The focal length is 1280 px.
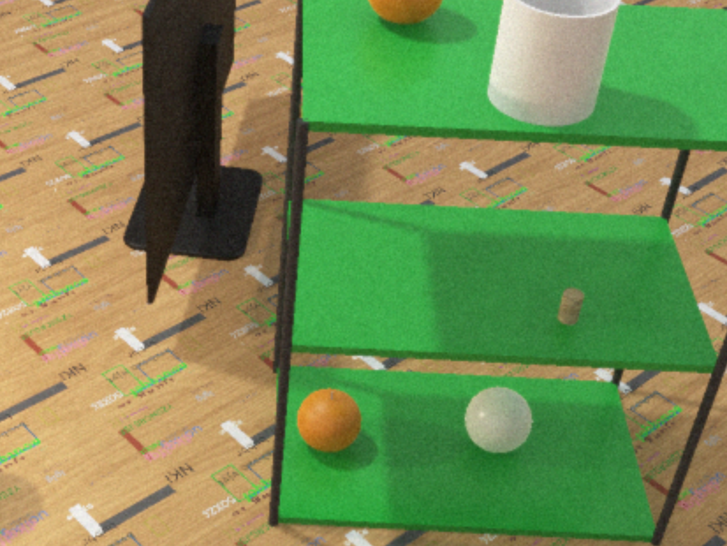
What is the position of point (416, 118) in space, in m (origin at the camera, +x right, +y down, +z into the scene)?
(0.044, -0.129, 1.092)

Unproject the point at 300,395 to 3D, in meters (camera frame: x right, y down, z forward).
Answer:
(-0.075, 0.146, 1.531)

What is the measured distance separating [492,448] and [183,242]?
542 millimetres

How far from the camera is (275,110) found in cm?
206.2

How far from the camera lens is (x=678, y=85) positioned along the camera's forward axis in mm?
1174

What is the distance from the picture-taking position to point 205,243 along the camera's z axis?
5.739 feet

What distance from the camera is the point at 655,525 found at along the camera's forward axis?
143.7 centimetres

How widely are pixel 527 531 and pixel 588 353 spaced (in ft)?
0.820

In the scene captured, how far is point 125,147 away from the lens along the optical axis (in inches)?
76.39

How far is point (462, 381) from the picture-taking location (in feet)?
5.178

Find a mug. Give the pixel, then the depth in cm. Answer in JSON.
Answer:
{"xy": [551, 48], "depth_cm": 105.8}

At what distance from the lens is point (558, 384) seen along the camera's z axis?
1.590 metres

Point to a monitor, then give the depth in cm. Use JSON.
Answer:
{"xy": [190, 103], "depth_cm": 164.3}

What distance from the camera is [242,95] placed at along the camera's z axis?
2.088m
